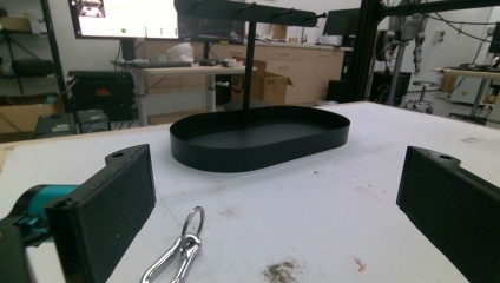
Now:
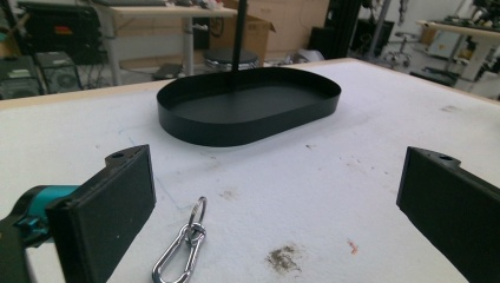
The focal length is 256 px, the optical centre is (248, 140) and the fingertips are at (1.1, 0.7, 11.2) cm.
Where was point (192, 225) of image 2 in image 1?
[187, 236]
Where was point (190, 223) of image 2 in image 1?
[184, 233]
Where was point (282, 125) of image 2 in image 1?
[290, 154]
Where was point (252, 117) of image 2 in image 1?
[259, 144]
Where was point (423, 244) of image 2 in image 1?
[444, 266]
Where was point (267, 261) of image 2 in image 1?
[263, 275]
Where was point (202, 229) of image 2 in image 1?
[197, 241]
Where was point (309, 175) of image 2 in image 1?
[315, 197]
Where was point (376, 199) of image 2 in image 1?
[388, 221]
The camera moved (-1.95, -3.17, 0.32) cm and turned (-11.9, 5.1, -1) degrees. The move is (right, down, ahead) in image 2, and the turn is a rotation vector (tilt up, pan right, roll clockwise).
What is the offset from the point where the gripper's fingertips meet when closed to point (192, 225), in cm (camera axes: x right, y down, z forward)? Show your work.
In image 1: (187, 236)
Lens distortion: small
Without the rotation = (187, 236) rotated by (11.9, -5.1, 1) degrees = (165, 179)
Shift in y = 179 - 225 = -46 px
Pixels from centre = 179 - 140 = 39 px
Depth = (focal length * move down - pixels from centre * move ahead) / shift = (256 * (-3.17) - 39 * 0.32) / (-46) = (-811.52 - 12.48) / (-46) = -824 / (-46) = 17.9 cm
Right of the camera = (x - centre x) * depth / focal length = (192 - 248) * 17.9 / 256 = -3.9 cm
Down from the camera = (y - centre y) * depth / focal length = (225 - 140) * 17.9 / 256 = 5.9 cm
From the fingertips = (right, down, depth) - fingertips = (-3.9, 5.9, 17.9) - (1.1, 0.7, 11.2) = (-5.0, 5.2, 6.7) cm
Between the fingers? no
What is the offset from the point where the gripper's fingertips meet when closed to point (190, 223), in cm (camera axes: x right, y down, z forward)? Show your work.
In image 1: (184, 233)
Lens distortion: small
Without the rotation = (184, 233) rotated by (11.9, -5.1, 1) degrees = (162, 177)
Shift in y = 177 - 223 = -46 px
Pixels from centre = 177 - 140 = 37 px
Depth = (focal length * move down - pixels from centre * move ahead) / shift = (256 * (-3.17) - 37 * 0.32) / (-46) = (-811.52 - 11.84) / (-46) = -823.36 / (-46) = 17.9 cm
Right of the camera = (x - centre x) * depth / focal length = (190 - 248) * 17.9 / 256 = -4.1 cm
Down from the camera = (y - centre y) * depth / focal length = (223 - 140) * 17.9 / 256 = 5.8 cm
From the fingertips = (right, down, depth) - fingertips = (-4.1, 5.8, 17.9) - (1.1, 0.7, 11.2) = (-5.2, 5.1, 6.7) cm
Between the fingers? no
